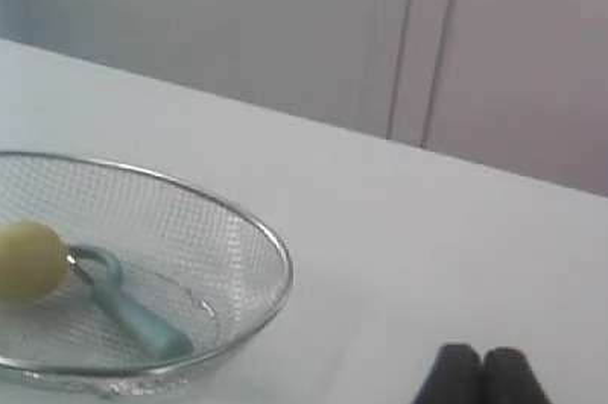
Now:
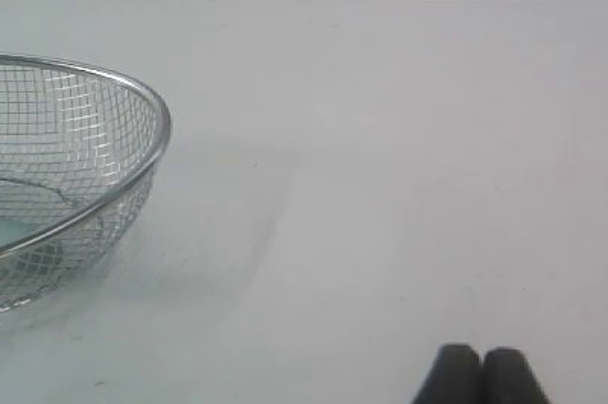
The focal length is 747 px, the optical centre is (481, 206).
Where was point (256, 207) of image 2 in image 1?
[333, 346]
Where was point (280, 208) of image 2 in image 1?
[351, 352]
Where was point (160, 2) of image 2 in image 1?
[285, 124]
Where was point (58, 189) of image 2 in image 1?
[189, 289]
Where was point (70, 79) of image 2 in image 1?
[229, 218]
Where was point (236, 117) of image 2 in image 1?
[329, 257]
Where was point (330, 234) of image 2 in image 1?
[384, 386]
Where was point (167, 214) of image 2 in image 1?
[268, 337]
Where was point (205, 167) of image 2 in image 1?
[301, 299]
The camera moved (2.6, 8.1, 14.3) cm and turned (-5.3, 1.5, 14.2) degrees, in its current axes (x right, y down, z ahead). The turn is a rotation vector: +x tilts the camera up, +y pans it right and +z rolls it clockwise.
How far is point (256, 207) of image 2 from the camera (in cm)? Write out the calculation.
Same point in image 1: (333, 346)
Lens distortion: small
Corrected for the turn = (333, 346) rotated by (5.3, -1.5, -14.2) degrees = (345, 311)
Shift in y = 311 - 207 = 104 px
Pixels from centre = 311 - 206 = 105 px
Depth = (focal length * move down - pixels from centre * move ahead) / shift = (747 * 8.1 - 105 * 14.3) / 104 = (6050.7 - 1501.5) / 104 = 4549.2 / 104 = 43.7 cm
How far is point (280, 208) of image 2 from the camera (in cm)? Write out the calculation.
Same point in image 1: (351, 352)
Lens distortion: small
Corrected for the turn = (351, 352) rotated by (5.3, -1.5, -14.2) degrees = (364, 312)
Shift in y = 312 - 208 = 104 px
Pixels from centre = 312 - 206 = 106 px
Depth = (focal length * move down - pixels from centre * move ahead) / shift = (747 * 8.1 - 106 * 14.3) / 104 = (6050.7 - 1515.8) / 104 = 4534.9 / 104 = 43.6 cm
